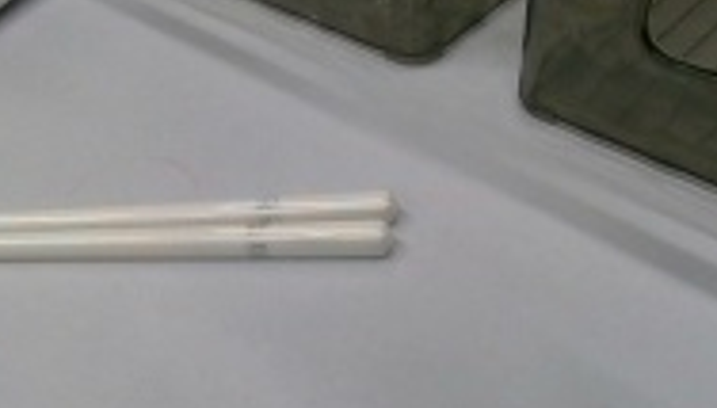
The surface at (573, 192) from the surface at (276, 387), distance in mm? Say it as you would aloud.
Ninety-two millimetres
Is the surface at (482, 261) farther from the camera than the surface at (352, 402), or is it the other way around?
The surface at (482, 261)
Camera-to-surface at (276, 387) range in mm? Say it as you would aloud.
One hundred eighty millimetres
